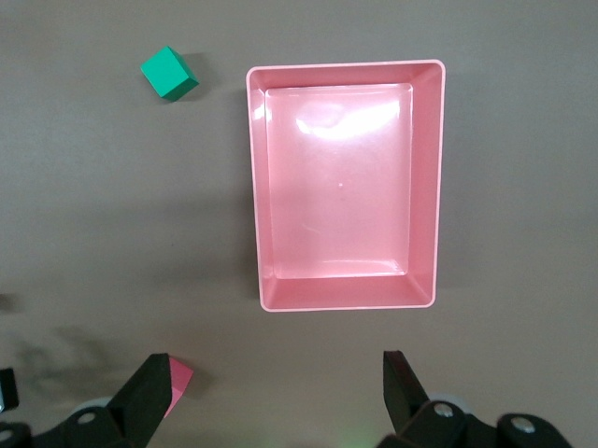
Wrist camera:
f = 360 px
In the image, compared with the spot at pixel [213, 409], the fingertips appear higher.
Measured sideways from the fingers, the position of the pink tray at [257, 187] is 43 millimeters left.
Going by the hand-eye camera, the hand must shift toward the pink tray up.
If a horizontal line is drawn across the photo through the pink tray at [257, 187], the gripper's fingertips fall below it.
